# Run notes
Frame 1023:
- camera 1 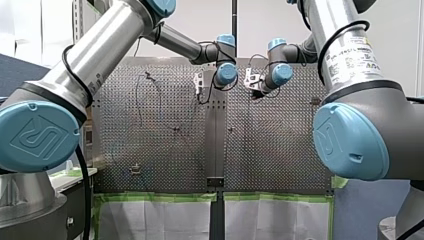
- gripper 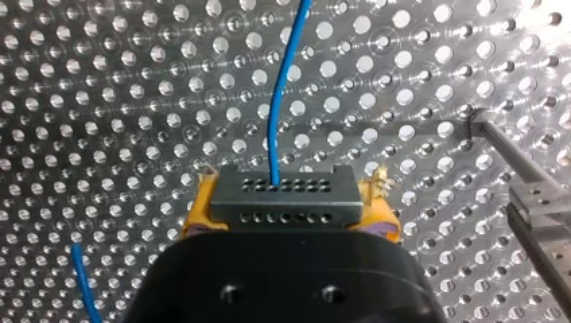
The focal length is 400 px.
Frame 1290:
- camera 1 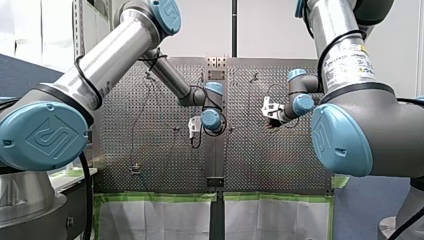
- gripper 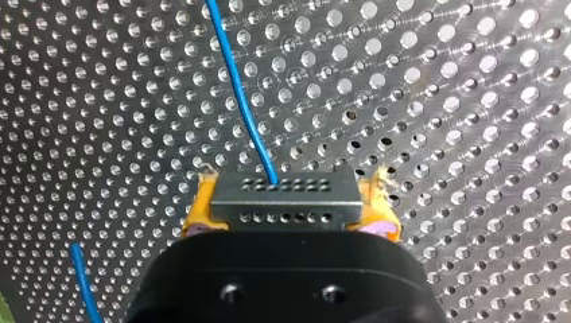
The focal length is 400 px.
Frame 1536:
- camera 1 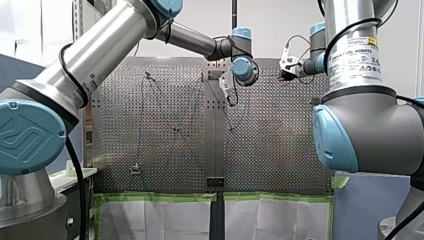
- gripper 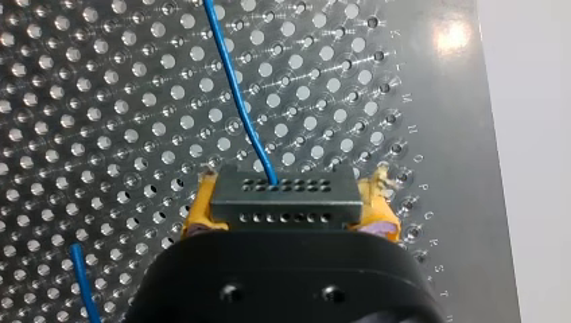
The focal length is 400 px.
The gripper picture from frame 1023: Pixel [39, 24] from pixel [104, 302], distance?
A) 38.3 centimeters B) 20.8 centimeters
B
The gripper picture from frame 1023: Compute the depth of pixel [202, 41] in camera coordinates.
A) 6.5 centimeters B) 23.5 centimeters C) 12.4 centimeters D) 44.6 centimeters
B
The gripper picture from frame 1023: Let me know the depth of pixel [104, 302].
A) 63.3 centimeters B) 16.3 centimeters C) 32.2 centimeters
C
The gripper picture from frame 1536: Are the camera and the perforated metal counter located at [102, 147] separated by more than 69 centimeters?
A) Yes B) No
B
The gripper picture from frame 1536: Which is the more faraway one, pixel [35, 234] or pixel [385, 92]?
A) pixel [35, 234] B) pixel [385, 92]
A
